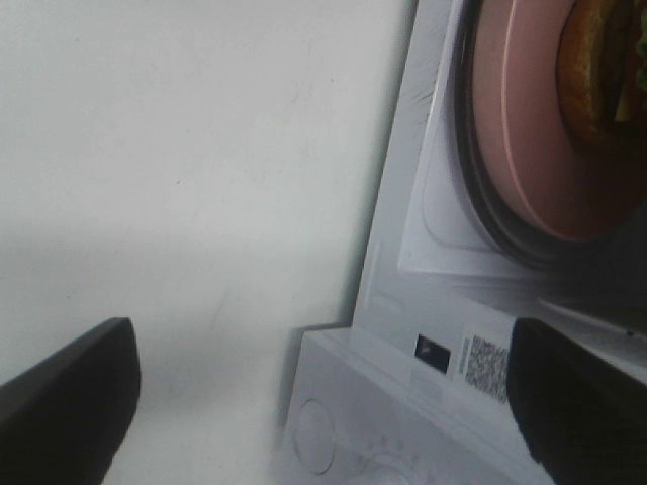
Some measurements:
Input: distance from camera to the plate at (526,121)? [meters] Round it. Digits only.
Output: 0.28
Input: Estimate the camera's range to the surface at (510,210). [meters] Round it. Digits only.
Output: 0.29
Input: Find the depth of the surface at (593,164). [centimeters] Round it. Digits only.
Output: 32
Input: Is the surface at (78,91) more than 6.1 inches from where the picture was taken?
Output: Yes.
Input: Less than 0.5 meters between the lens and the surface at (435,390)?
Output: Yes.
